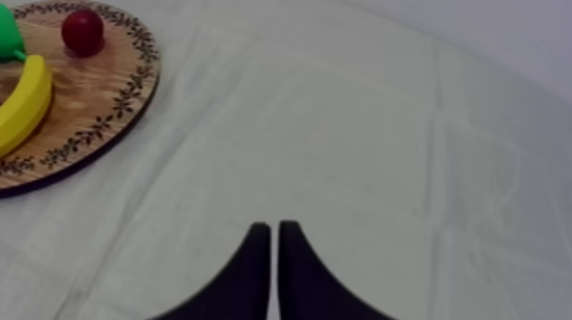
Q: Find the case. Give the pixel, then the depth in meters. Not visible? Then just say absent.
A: absent
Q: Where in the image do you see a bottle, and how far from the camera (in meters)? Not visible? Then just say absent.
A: absent
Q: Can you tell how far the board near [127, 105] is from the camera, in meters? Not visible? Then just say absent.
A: Relative to the camera, the board near [127, 105] sits at a depth of 0.354 m.
